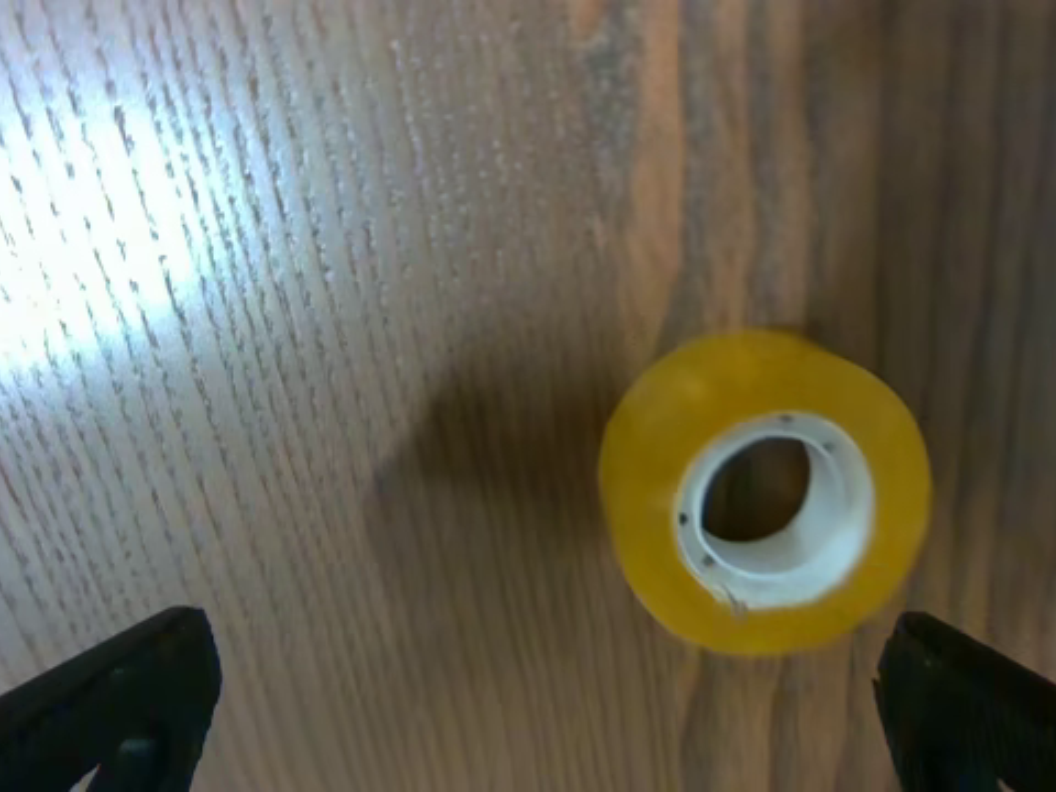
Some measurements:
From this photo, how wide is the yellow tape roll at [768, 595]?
5.4 centimetres
